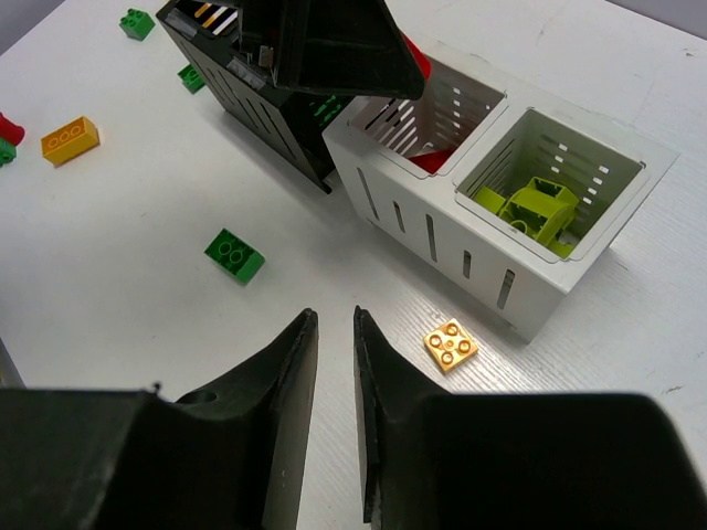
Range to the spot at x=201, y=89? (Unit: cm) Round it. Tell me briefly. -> The depth is 53 cm.
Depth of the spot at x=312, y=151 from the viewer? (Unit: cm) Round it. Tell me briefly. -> Roughly 38 cm from the viewpoint.
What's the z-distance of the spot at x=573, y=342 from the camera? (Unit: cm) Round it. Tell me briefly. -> The camera is 34 cm from the spot at x=573, y=342.
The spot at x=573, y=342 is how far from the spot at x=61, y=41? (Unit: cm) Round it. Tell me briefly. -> 79 cm
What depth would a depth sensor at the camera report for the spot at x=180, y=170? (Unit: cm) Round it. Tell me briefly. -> That's 49 cm.
